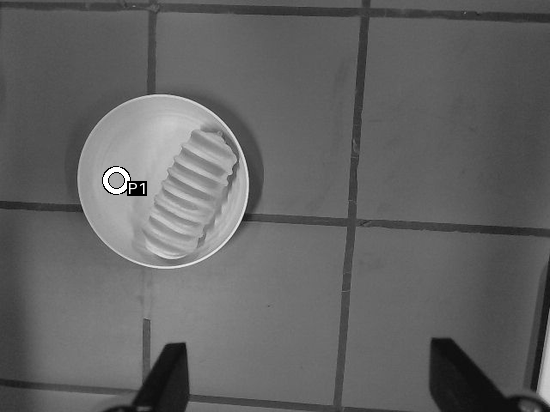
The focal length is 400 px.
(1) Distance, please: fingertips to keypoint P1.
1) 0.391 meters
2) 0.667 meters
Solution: 1
